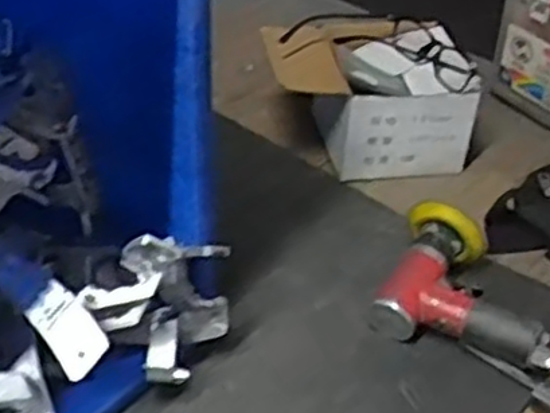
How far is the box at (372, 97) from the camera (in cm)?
89.8
